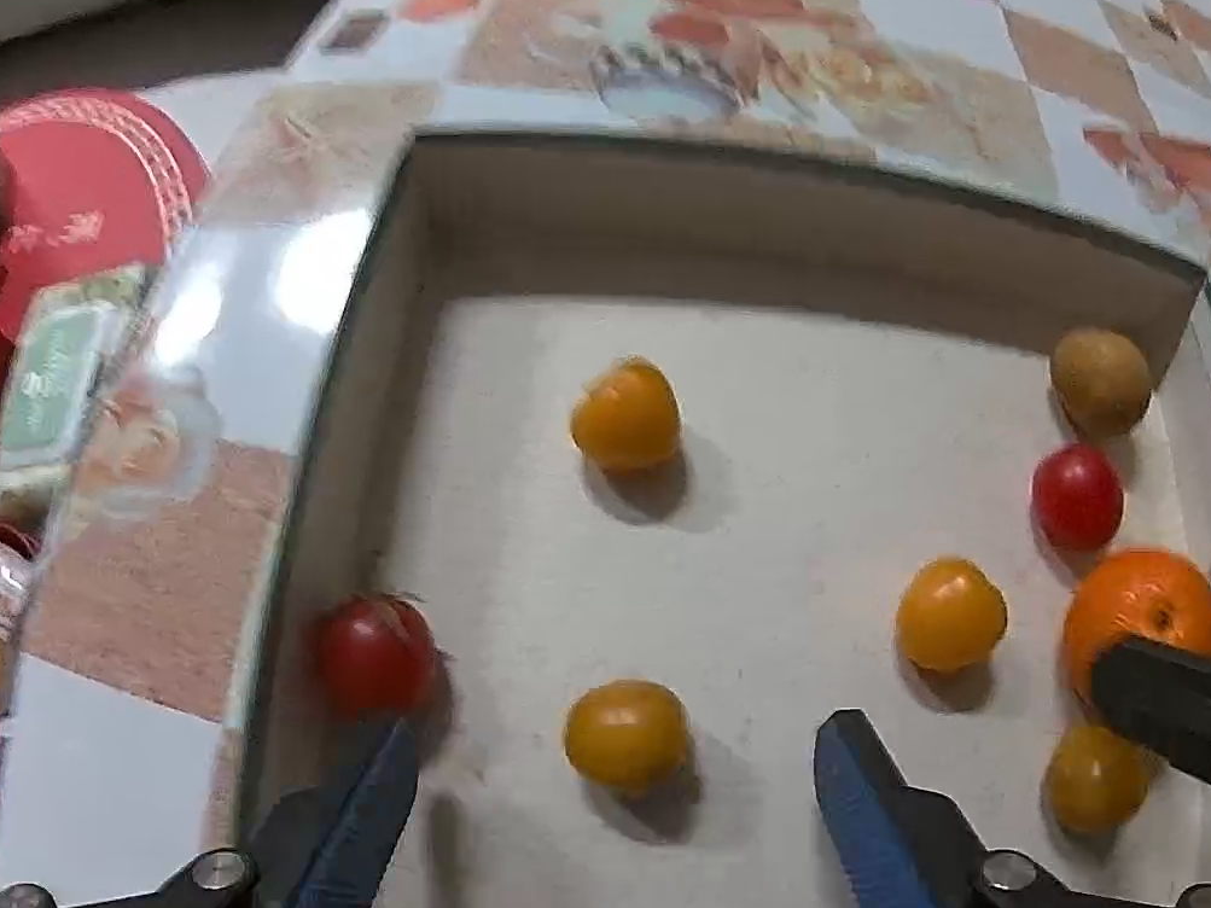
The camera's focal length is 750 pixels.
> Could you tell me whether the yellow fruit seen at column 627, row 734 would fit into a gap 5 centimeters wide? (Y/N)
Y
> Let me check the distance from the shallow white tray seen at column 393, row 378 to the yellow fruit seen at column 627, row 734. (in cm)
9.1 centimeters
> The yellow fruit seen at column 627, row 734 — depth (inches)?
4.7 inches
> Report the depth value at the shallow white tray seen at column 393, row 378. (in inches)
6.1 inches
